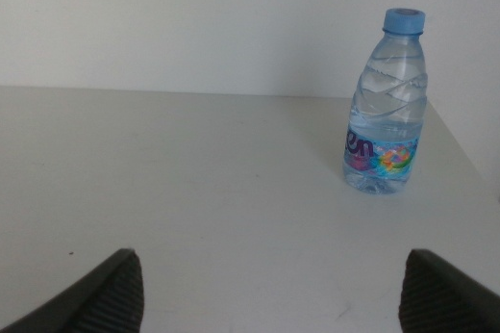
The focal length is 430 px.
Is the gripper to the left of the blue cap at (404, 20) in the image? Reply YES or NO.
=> YES
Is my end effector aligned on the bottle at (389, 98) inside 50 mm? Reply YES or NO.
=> NO
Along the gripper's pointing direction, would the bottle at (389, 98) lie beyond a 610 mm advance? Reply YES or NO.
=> NO
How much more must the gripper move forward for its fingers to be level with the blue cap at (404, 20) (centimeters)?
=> It's 26.3 cm.
